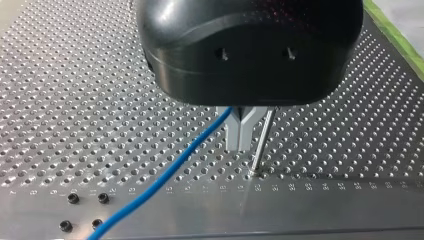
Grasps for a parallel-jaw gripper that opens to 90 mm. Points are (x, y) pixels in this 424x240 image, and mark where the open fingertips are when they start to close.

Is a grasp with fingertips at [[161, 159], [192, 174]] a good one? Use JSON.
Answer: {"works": true}

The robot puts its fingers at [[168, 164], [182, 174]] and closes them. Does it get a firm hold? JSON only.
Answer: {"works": true}

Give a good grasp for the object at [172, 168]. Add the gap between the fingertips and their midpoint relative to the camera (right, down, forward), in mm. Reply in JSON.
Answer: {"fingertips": [[170, 157], [190, 170]], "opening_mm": 31, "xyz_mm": [-42, 41, 357]}

